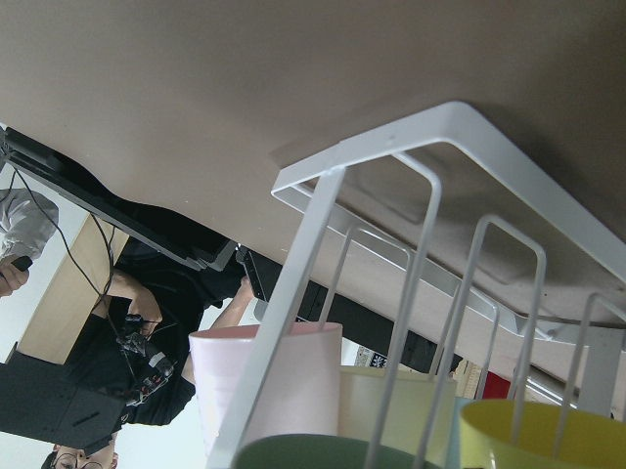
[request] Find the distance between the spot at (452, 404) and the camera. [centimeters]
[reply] Approximately 23.5 cm
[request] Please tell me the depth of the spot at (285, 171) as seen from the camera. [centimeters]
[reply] Approximately 23.9 cm
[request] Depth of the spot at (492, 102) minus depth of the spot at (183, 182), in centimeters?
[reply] Approximately -21.5 cm
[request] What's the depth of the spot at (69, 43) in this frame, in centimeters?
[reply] Approximately 20.3 cm
